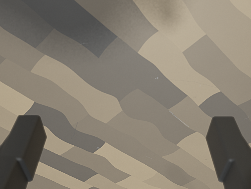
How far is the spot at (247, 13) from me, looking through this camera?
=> 15.0 centimeters
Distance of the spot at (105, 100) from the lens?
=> 19.7 centimeters
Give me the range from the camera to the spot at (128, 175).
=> 26.5 centimeters
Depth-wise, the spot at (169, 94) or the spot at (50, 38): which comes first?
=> the spot at (50, 38)
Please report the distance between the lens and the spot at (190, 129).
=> 21.8 centimeters
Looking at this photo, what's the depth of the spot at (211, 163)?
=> 25.2 centimeters
